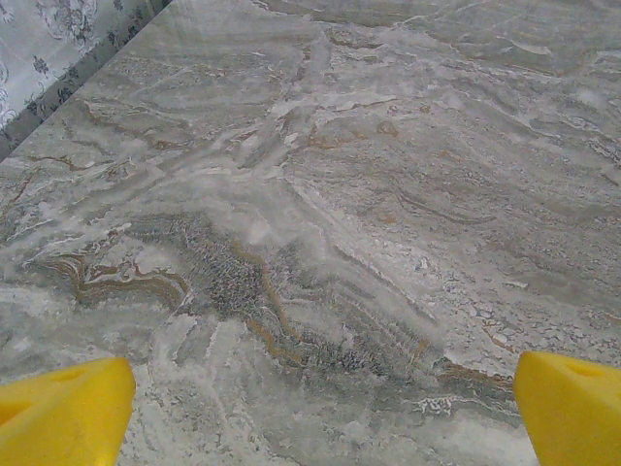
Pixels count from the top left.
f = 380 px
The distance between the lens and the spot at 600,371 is 3.0 inches.
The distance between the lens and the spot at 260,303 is 6.7 inches.
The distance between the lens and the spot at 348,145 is 9.2 inches.
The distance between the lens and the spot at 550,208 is 7.7 inches.
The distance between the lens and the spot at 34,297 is 7.0 inches.
